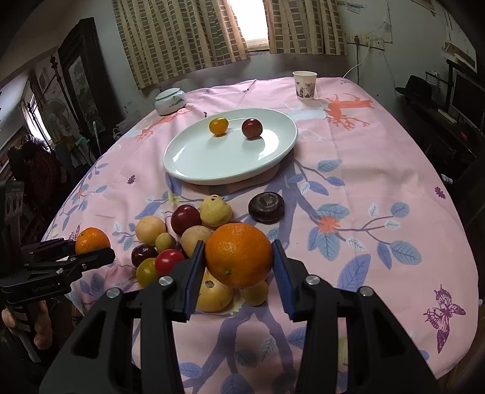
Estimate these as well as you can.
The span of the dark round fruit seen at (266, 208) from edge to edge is 4.4 cm.
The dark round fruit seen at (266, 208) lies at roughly 21.9 cm from the camera.
